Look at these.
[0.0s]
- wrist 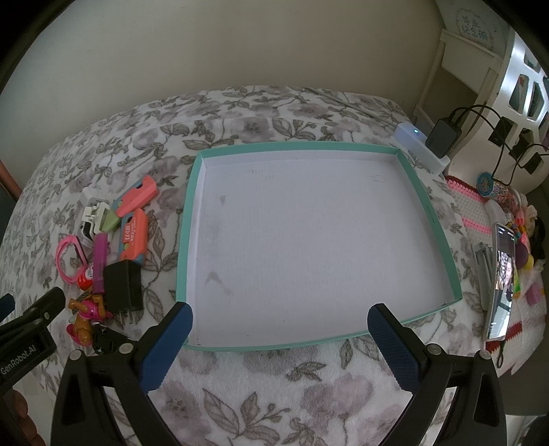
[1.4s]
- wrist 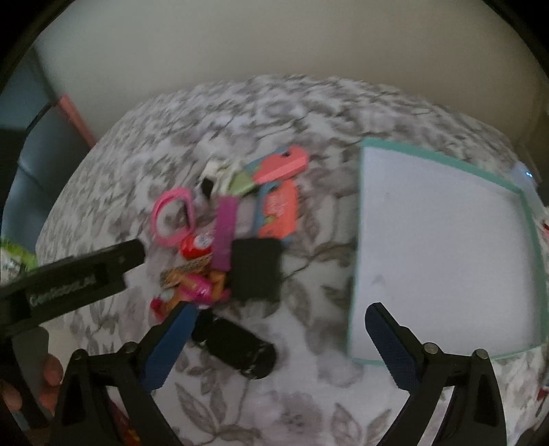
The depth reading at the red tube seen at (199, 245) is 198 millimetres.
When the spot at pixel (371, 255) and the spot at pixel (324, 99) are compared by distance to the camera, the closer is the spot at pixel (371, 255).
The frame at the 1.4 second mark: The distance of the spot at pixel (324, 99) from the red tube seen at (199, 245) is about 333 millimetres.
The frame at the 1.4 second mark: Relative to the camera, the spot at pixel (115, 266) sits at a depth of 89 millimetres.
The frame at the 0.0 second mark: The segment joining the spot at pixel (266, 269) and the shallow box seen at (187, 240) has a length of 85 millimetres.
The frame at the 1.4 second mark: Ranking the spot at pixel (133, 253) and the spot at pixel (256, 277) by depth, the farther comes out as the spot at pixel (256, 277).
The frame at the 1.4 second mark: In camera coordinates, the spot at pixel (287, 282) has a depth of 188 millimetres.
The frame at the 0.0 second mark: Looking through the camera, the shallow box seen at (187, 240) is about 199 millimetres away.
